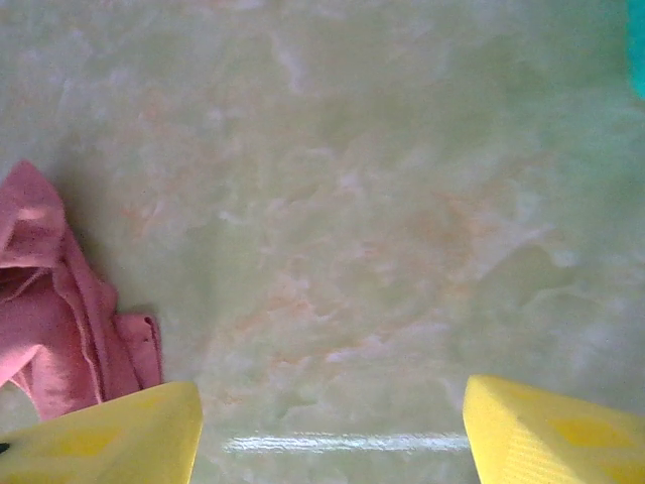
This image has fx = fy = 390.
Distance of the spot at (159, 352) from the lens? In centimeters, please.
26.2 centimeters.
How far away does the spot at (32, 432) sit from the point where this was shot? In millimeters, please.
68 millimeters.
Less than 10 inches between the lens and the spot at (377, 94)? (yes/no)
Yes.
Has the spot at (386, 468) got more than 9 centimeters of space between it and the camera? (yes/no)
Yes.
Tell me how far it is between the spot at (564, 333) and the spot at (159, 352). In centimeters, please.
24.4 centimeters.
